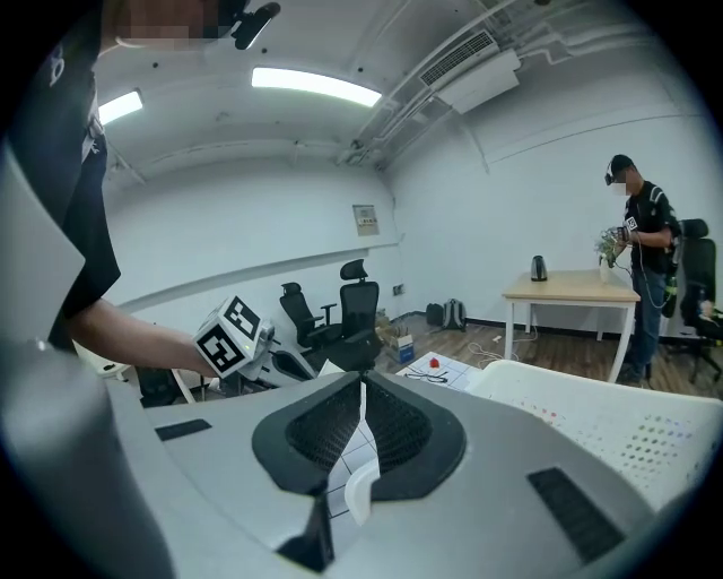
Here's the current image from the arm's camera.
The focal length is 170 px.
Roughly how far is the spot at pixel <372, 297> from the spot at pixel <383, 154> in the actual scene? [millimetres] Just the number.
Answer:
2766
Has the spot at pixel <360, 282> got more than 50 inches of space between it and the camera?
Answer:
Yes.
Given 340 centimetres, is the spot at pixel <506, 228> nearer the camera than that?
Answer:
Yes.
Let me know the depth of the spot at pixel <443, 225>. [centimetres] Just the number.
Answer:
238.7
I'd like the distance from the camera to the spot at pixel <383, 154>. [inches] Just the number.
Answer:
103.0
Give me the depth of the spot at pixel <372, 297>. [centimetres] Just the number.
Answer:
148.9
